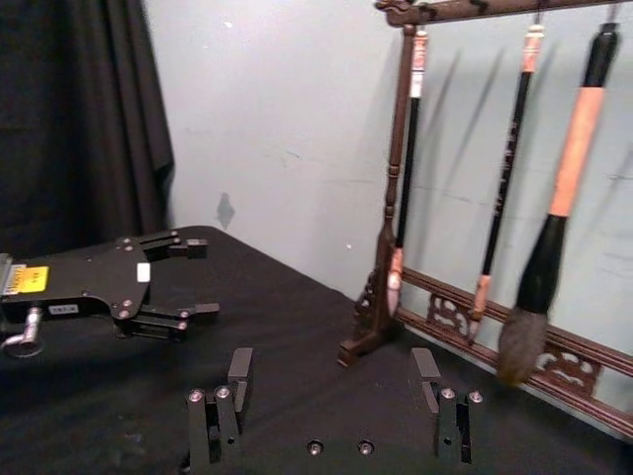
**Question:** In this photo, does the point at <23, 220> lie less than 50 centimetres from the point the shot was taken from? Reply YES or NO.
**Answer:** NO.

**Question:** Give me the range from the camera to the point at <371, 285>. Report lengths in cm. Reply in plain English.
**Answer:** Seen from the camera, the point at <371, 285> lies at a depth of 40 centimetres.

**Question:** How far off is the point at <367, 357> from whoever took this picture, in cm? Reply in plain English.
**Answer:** The point at <367, 357> is at a depth of 43 centimetres.

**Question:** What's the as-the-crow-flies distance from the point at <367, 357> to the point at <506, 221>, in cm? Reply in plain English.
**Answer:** The distance separating the point at <367, 357> and the point at <506, 221> is roughly 20 centimetres.

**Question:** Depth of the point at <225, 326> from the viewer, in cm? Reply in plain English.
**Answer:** Looking through the camera, the point at <225, 326> is about 48 centimetres away.

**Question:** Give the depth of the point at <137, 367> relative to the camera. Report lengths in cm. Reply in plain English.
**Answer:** The camera is separated from the point at <137, 367> by 40 centimetres.

